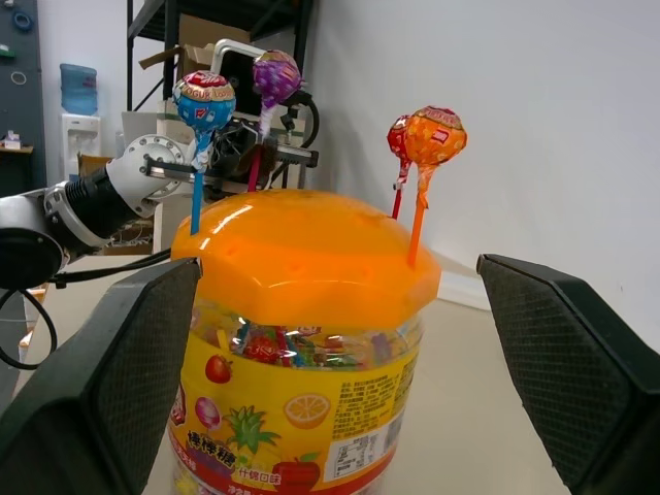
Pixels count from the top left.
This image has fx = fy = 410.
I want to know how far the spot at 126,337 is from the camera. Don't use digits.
six centimetres
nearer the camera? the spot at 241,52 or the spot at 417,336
the spot at 417,336
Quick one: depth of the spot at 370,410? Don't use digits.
eighteen centimetres
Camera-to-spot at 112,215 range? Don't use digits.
thirty-five centimetres
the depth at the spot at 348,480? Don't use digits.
nineteen centimetres
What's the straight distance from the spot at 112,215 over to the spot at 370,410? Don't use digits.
twenty-eight centimetres
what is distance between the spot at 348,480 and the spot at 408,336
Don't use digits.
seven centimetres
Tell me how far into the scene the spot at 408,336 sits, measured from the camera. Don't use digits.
nineteen centimetres
